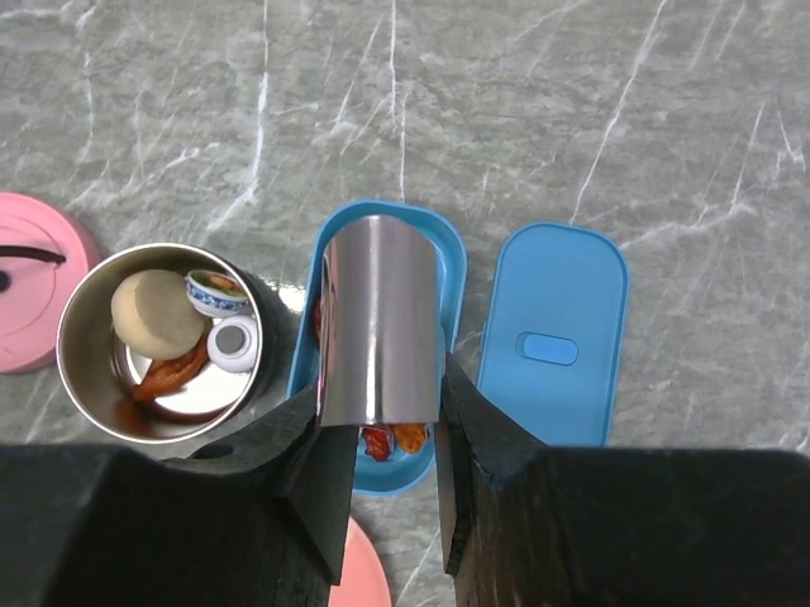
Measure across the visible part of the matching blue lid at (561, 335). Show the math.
True span: about 10.2 cm
Edges: (486, 325), (621, 343)
Span in the image = sqrt((621 - 486)^2 + (343 - 325)^2) = 136 px
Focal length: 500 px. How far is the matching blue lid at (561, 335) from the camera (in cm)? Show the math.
Distance = focal length * true span / span in the image = 500 * 10.2 / 136 = 37.5 cm
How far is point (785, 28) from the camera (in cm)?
41.8
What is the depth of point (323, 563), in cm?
9.0
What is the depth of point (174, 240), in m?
0.359
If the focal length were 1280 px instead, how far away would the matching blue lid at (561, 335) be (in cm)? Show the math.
Distance = focal length * true span / span in the image = 1280 * 10.2 / 136 = 96.0 cm
